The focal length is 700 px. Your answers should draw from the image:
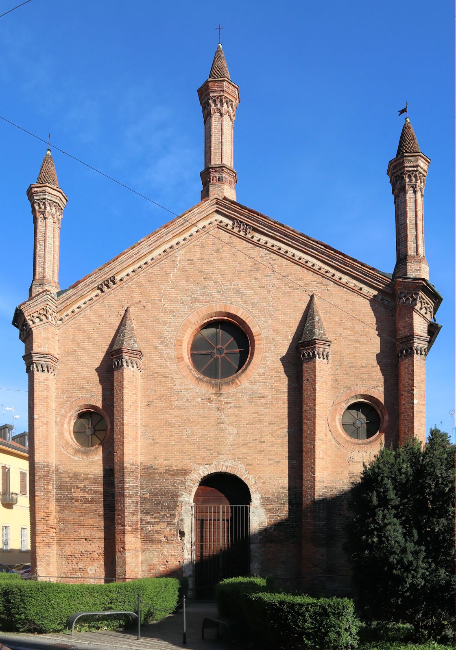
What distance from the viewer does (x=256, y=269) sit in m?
20.5

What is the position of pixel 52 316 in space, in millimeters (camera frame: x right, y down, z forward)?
(-5160, -245, 20656)

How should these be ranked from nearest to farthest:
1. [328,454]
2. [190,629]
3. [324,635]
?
[324,635]
[190,629]
[328,454]

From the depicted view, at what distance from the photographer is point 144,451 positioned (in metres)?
19.6

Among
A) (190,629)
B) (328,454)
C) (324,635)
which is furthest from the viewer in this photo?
(328,454)

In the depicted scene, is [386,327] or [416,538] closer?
[416,538]

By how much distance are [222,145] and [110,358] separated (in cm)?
772

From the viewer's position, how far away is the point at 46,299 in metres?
20.5

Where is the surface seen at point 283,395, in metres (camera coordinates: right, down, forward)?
(1.52, 1.92, 19.22)

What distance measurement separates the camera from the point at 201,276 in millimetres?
20688

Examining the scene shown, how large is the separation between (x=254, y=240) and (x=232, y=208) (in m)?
1.23

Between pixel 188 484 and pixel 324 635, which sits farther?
pixel 188 484

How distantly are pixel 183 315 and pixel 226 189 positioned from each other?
14.4ft

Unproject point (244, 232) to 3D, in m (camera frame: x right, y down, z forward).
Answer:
(0.48, -2.76, 20.88)

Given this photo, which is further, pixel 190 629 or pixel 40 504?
pixel 40 504

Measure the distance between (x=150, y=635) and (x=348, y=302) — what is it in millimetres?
10004

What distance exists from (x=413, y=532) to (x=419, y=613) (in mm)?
1515

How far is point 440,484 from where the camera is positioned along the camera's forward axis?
533 inches

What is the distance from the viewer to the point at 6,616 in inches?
610

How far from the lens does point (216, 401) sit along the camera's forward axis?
1958 cm

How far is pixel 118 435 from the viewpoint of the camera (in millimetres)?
19344

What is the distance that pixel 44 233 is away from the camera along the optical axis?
832 inches

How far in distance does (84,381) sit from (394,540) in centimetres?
1055
